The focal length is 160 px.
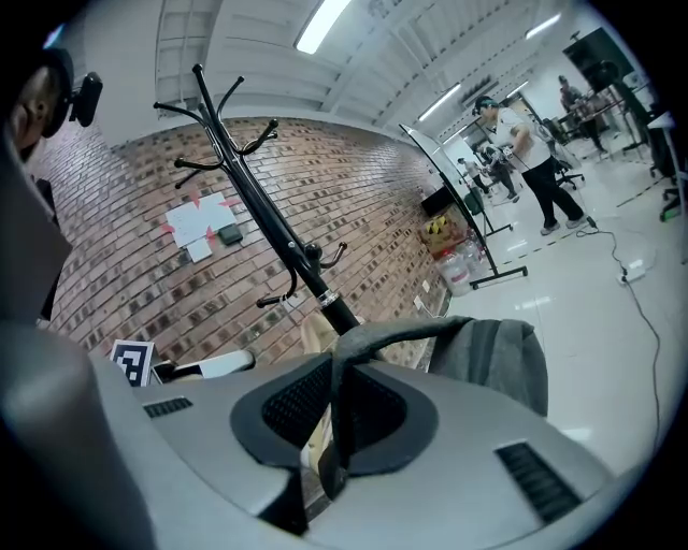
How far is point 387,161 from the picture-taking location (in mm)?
1820

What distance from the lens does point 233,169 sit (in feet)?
0.910

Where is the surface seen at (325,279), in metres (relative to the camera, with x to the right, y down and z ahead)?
(-0.091, 0.037, 0.830)

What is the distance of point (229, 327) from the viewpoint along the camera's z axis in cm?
53.6

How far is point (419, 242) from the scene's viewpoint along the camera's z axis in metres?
1.526

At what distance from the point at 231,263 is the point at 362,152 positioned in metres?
1.751

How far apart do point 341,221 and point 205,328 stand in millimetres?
911

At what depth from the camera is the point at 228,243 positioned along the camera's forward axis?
0.620 metres

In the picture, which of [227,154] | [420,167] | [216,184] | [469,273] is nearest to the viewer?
[227,154]

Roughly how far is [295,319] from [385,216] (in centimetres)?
110.1

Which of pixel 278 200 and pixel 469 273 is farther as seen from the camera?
pixel 469 273

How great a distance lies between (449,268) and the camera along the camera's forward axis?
147.2cm

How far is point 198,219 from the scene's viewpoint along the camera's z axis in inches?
22.27

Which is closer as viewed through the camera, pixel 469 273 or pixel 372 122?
pixel 469 273

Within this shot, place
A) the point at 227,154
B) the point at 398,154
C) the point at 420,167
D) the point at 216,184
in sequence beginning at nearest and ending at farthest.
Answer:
the point at 227,154 < the point at 216,184 < the point at 398,154 < the point at 420,167

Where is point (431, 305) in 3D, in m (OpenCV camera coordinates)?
(0.780, 0.291, 1.307)

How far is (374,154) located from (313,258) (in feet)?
6.950

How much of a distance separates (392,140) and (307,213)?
2789 mm

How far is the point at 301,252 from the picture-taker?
295 millimetres

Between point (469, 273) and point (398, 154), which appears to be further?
point (398, 154)

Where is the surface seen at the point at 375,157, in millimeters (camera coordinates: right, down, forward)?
(391, -1370, 1671)

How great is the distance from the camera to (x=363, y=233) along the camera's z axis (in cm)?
110.3

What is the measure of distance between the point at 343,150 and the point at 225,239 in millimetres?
1371
